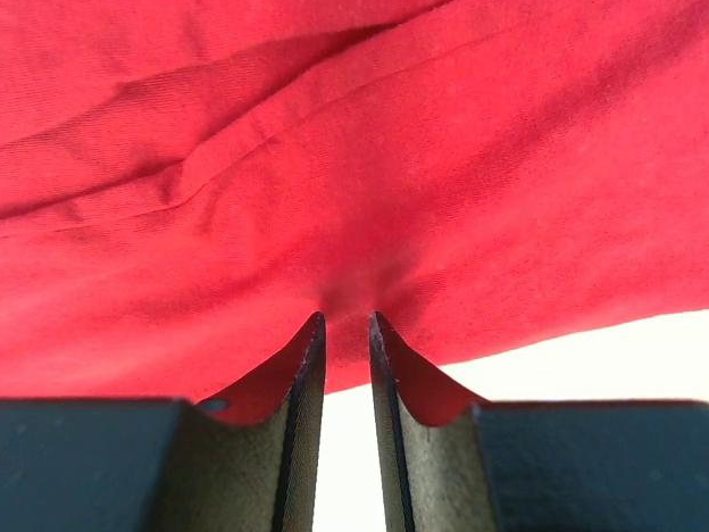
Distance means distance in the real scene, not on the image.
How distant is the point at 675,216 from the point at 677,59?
0.05 metres

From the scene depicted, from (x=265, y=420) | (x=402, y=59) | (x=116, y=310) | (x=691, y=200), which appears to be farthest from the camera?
(x=116, y=310)

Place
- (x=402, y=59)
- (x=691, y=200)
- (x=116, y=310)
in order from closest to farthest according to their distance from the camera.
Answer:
(x=402, y=59) → (x=691, y=200) → (x=116, y=310)

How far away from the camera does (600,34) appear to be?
108mm

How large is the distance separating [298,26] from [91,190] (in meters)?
0.08

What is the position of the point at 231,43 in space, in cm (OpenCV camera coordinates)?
(-3.1, -5.5, 10.9)

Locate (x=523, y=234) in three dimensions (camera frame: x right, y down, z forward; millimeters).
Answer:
(53, -10, 139)

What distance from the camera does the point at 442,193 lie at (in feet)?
0.43

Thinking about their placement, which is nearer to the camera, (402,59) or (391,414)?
(391,414)

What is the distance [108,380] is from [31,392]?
0.04 m

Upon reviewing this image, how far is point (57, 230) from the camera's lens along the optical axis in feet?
0.45

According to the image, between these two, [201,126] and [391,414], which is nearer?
[391,414]

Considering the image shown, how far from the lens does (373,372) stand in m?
0.14

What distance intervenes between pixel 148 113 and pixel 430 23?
0.08m

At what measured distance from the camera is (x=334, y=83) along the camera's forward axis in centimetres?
11.2

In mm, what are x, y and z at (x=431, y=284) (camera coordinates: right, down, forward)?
(26, 6, 149)

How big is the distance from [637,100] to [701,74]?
0.050ft

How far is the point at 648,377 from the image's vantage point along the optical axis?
0.568 ft

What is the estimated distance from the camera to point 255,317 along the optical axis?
156 mm

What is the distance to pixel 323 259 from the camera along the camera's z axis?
0.468 feet

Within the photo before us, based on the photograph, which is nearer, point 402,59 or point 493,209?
point 402,59

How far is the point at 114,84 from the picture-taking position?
0.12m

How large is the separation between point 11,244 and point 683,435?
0.18 metres
